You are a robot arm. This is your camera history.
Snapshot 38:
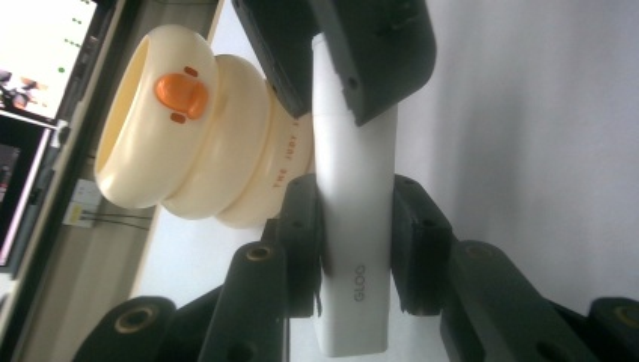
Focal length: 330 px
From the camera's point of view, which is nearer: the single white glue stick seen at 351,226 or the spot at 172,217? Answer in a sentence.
The single white glue stick seen at 351,226 is nearer.

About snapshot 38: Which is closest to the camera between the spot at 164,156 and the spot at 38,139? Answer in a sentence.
The nearer one is the spot at 164,156.

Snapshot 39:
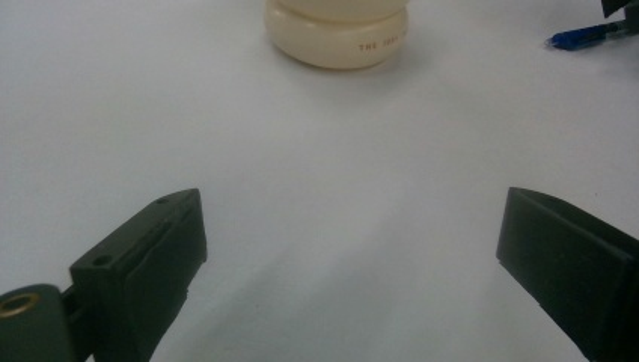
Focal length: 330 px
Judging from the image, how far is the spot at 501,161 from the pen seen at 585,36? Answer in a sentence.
I'd say 181 millimeters.

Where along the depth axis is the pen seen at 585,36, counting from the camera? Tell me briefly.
Approximately 267 millimeters.

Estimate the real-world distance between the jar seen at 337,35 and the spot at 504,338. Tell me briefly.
Around 177 millimeters, point to point.

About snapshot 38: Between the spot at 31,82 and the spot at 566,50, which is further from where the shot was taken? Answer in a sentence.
The more distant is the spot at 31,82.

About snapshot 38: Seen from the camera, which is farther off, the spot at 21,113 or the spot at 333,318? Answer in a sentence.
The spot at 21,113 is the farther one.

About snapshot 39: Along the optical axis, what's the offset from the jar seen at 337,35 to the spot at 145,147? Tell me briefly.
Roughly -29 millimeters.

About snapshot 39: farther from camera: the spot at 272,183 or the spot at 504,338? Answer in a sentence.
I think the spot at 272,183.

